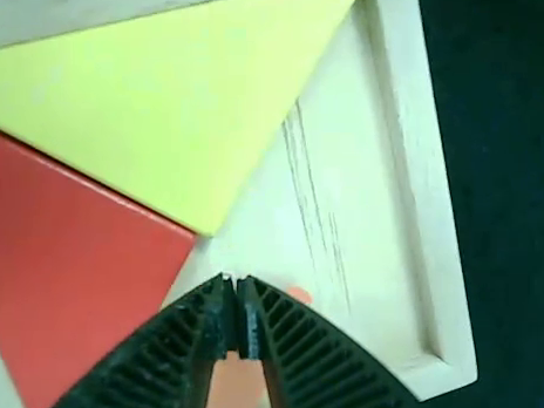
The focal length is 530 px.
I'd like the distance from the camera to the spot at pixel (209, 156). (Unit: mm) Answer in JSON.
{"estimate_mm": 123}
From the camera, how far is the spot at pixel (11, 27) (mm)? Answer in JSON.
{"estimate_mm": 110}
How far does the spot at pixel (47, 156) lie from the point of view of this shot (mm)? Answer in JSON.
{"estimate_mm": 117}
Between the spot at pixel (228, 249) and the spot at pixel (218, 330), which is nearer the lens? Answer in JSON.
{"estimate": "spot at pixel (218, 330)"}
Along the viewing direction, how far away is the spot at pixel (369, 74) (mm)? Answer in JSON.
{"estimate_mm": 135}
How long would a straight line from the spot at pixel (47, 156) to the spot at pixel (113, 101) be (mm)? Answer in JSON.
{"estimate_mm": 19}
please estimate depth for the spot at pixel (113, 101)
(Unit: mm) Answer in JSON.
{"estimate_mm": 116}
